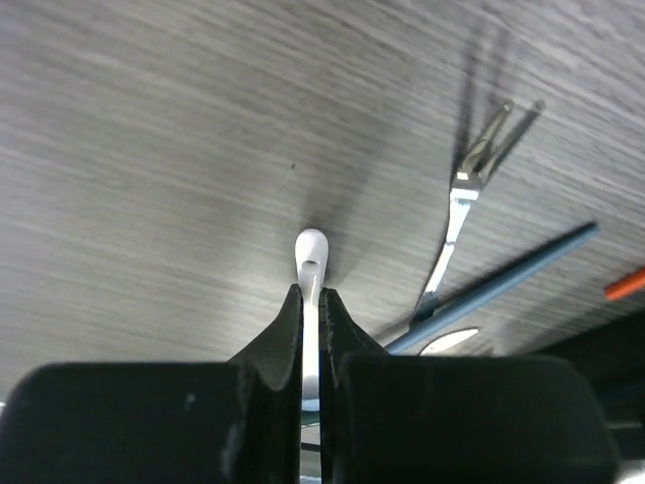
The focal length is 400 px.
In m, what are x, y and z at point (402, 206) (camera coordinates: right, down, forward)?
(0.024, -0.010, 0.119)

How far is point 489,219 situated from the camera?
0.12 metres

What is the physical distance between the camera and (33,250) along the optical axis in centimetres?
14.8

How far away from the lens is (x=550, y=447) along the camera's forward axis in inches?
1.19

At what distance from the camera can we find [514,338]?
17.8 cm

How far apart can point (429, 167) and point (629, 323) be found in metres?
0.12

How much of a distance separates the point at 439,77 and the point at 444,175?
29mm

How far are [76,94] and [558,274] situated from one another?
156 mm

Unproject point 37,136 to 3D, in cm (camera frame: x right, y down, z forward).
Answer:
(-7.6, -2.8, 10.7)

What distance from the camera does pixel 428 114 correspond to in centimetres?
9.5

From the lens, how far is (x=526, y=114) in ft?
0.30

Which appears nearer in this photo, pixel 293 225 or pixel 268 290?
pixel 293 225

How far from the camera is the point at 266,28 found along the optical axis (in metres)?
0.08

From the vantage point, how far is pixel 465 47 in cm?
8.2

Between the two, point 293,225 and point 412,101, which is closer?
point 412,101

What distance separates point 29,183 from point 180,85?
6.5 centimetres

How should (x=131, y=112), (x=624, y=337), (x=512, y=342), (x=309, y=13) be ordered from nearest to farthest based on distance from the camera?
(x=309, y=13) < (x=131, y=112) < (x=624, y=337) < (x=512, y=342)

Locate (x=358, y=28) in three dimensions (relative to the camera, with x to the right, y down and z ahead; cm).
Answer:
(0.7, -4.3, 8.1)

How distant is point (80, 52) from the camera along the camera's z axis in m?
0.09

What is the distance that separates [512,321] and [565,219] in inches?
2.48

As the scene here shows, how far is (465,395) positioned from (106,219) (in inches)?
5.13

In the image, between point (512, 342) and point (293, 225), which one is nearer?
point (293, 225)

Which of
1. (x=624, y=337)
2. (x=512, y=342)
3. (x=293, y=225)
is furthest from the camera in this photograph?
(x=512, y=342)
